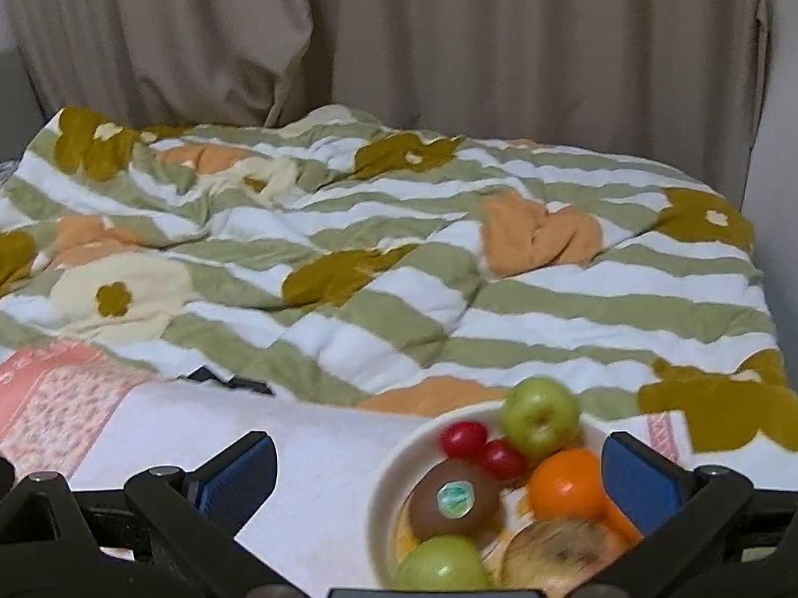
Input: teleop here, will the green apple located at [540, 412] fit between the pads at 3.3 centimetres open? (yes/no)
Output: No.
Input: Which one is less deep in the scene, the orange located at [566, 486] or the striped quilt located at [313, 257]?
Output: The orange.
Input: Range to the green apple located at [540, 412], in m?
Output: 0.348 metres.
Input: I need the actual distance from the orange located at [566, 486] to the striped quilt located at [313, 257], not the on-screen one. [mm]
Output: 671 millimetres.
